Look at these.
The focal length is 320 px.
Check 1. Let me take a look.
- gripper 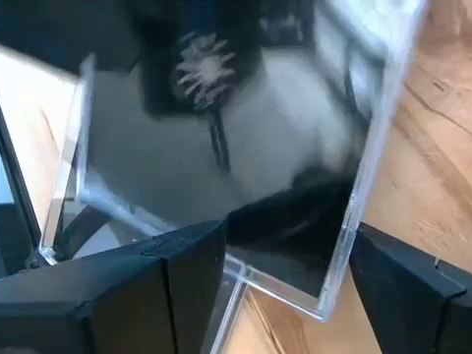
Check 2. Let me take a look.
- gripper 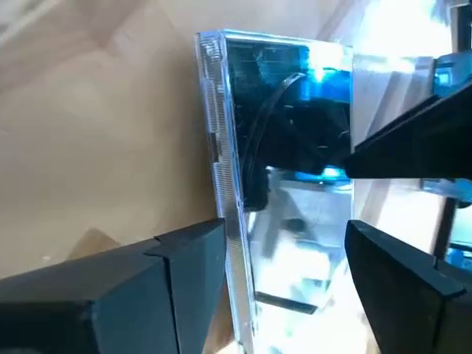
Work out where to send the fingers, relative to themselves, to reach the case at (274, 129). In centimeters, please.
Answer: left 0.5, then up 3.1, then forward 2.3
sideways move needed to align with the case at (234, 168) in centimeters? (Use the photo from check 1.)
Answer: left 2.1
